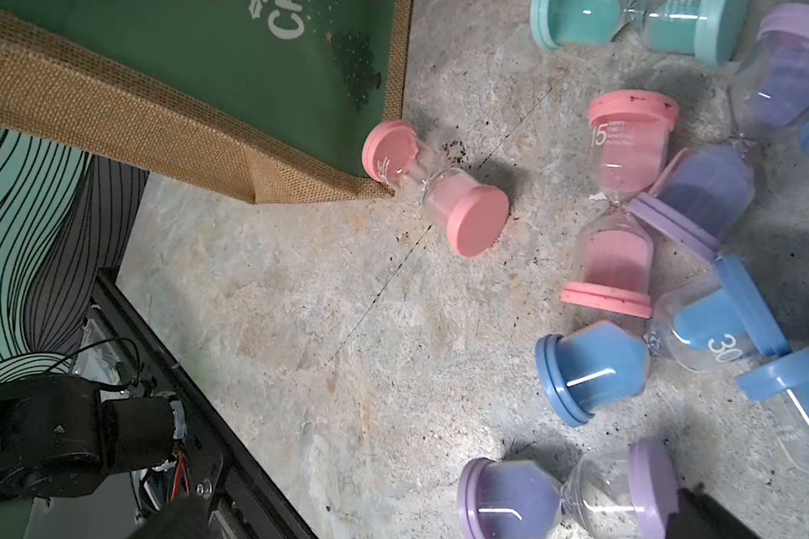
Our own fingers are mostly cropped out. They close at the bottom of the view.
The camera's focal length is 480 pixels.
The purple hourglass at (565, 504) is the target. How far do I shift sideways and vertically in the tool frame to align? Right: 6.9 centimeters / down: 12.7 centimeters
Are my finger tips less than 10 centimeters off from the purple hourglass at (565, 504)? No
